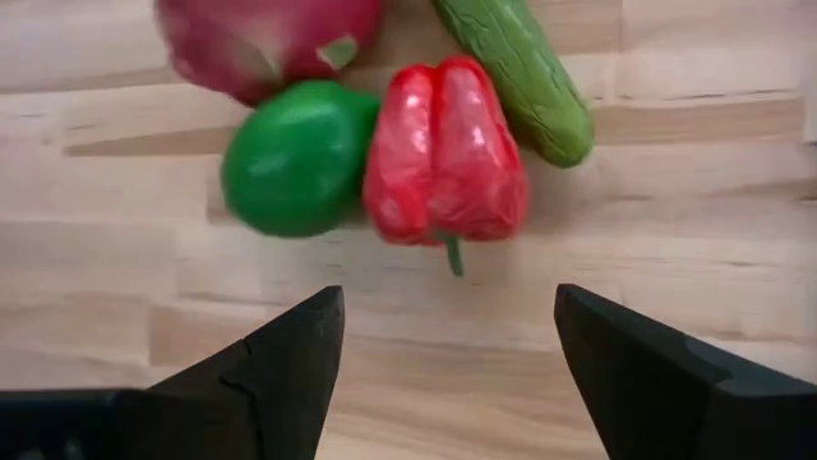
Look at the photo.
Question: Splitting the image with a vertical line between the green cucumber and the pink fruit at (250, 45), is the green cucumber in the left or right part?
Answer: Right

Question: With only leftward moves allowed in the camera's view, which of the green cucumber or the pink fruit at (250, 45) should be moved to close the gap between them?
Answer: The green cucumber

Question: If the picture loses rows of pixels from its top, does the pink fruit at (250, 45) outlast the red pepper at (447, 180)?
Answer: No

